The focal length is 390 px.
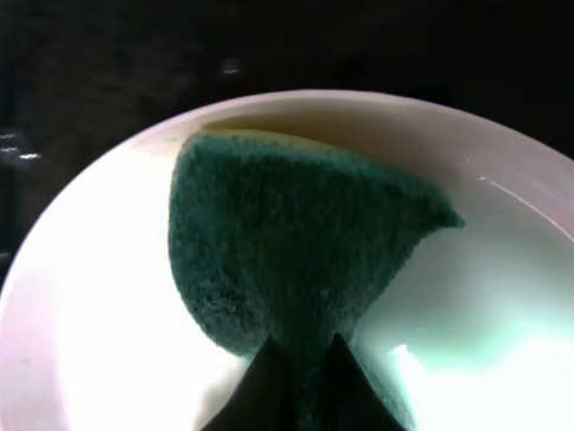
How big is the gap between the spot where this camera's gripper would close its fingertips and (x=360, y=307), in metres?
0.02

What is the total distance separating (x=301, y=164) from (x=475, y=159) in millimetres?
42

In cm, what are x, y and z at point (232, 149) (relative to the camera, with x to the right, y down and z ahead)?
(-1.3, -1.6, 9.7)

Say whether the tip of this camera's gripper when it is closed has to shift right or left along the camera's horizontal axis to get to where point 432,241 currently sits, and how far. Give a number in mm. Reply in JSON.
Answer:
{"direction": "right", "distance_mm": 34}

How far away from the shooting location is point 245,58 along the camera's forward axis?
0.10 metres

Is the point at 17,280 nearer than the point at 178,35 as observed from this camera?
No

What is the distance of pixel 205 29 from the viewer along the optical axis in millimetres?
97

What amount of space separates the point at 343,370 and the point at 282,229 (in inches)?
1.41

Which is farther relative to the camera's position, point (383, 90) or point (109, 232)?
point (109, 232)

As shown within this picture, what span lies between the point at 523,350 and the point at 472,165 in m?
0.05

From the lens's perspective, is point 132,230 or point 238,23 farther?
point 132,230

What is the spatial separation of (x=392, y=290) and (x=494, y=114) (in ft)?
0.17

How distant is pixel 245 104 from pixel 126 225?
0.178ft

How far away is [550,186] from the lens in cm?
9.0

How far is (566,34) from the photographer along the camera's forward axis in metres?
0.08

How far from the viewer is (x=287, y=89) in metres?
0.10

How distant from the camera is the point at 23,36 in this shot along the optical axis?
108 mm

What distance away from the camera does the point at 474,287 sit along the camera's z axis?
0.330 ft

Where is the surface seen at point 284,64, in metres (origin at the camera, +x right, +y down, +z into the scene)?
(-0.001, -0.037, 0.095)

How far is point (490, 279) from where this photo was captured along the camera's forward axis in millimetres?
99

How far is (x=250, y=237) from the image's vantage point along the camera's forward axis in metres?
0.10

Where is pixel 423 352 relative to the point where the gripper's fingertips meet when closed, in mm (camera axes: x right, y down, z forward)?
(35, 5, 12)

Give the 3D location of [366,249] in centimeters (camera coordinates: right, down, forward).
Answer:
(2.0, 0.8, 9.5)

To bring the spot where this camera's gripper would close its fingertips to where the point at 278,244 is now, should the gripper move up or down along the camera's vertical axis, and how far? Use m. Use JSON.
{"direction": "up", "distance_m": 0.027}

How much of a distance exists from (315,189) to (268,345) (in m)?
0.04
